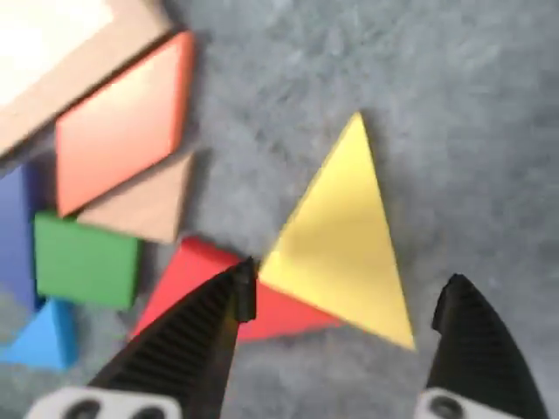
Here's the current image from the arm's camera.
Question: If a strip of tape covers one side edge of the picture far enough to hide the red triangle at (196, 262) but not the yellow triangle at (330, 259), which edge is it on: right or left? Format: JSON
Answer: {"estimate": "left"}

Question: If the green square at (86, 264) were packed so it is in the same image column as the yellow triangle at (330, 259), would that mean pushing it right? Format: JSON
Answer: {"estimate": "yes"}

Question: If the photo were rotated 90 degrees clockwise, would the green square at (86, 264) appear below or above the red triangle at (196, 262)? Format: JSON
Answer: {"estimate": "above"}

